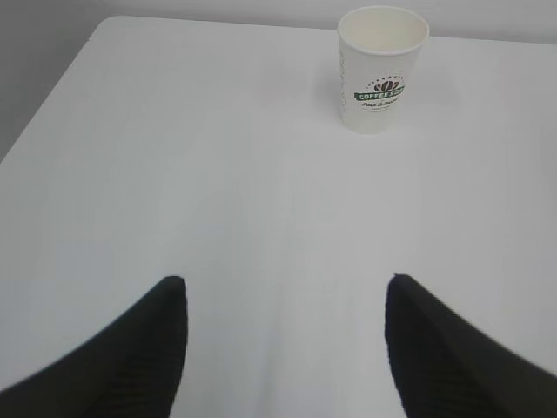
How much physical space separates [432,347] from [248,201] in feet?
1.17

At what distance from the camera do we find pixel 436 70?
0.57 meters

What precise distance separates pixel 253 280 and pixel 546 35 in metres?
0.57

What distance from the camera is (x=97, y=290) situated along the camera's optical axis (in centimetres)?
37.6

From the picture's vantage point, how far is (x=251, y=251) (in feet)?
1.31

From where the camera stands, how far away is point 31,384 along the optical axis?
0.230 feet

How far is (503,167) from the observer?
46.5 centimetres

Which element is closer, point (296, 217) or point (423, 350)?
point (423, 350)

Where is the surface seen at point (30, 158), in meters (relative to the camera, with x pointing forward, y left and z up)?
(0.474, 0.272, 0.039)

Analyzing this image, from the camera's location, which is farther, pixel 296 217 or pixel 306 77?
pixel 306 77

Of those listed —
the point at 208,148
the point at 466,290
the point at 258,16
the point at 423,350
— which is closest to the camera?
the point at 423,350

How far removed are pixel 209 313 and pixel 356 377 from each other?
0.13 meters

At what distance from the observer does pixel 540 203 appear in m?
0.43

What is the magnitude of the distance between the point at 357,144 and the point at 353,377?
0.26 metres

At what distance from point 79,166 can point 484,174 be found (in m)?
0.43

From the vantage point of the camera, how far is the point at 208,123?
20.09 inches

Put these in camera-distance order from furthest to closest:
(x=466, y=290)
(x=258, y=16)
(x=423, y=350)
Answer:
(x=258, y=16) > (x=466, y=290) > (x=423, y=350)

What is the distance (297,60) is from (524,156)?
304 mm

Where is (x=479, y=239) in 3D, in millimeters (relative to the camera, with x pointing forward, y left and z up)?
(408, -190, -43)

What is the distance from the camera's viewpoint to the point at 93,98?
0.54 metres

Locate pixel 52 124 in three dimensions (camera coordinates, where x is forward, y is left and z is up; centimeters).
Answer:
(50.8, 26.6, 8.2)

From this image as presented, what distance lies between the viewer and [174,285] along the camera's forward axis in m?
0.11
